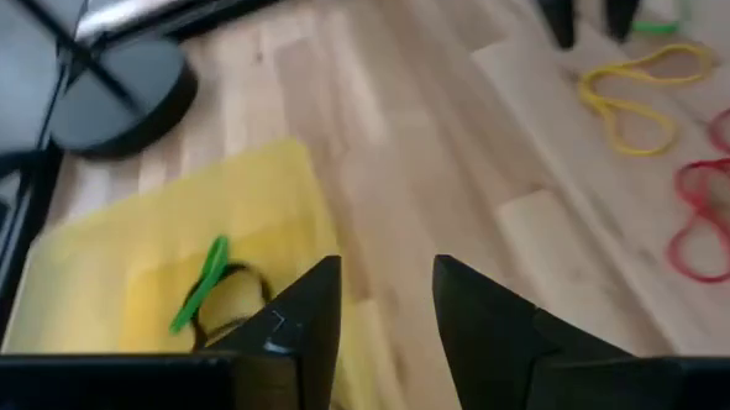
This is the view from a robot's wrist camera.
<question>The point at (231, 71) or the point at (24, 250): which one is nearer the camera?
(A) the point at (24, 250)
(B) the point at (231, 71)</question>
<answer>(A)</answer>
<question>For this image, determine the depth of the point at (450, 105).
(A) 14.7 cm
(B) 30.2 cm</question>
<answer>(B)</answer>
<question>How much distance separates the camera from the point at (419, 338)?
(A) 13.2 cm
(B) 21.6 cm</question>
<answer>(B)</answer>
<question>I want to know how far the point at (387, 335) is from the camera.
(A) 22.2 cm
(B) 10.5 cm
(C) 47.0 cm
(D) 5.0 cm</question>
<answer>(A)</answer>
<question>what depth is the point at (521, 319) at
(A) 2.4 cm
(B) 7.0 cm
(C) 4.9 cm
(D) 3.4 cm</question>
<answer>(B)</answer>
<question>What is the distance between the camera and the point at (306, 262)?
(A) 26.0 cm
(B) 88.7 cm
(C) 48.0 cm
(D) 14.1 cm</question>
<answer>(A)</answer>
